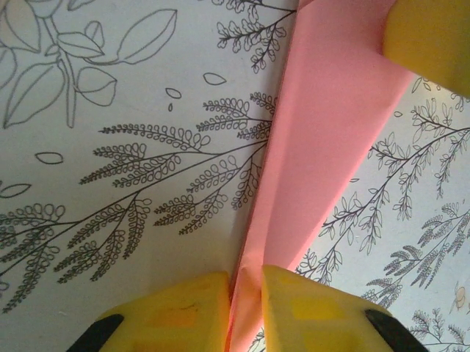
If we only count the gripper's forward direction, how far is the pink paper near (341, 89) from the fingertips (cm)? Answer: 3.7 cm more.
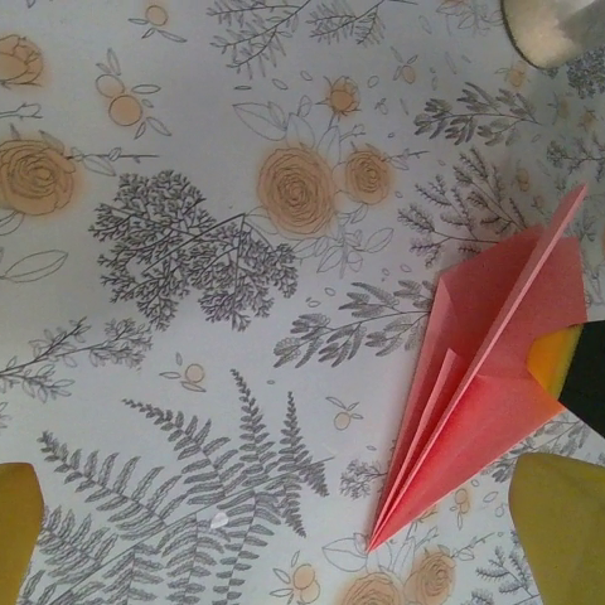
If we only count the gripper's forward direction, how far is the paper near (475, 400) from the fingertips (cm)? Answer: 12.9 cm more.
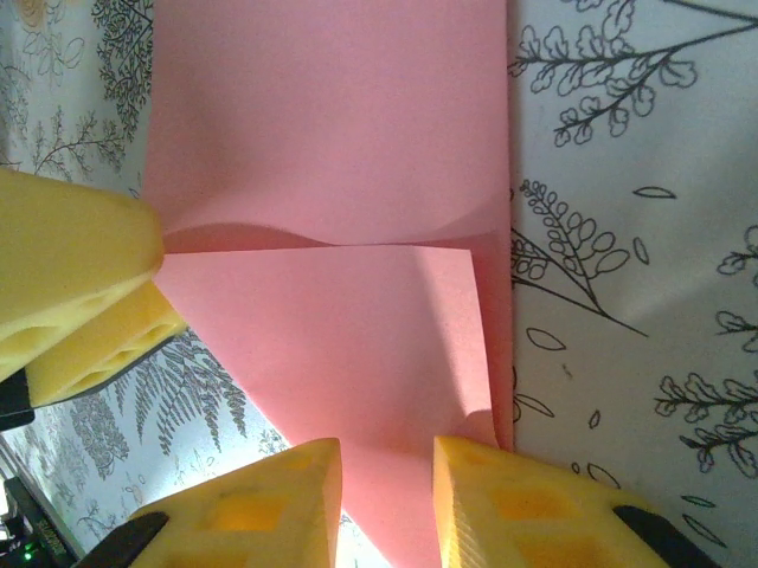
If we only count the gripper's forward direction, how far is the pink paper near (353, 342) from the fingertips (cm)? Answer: 1.4 cm more.
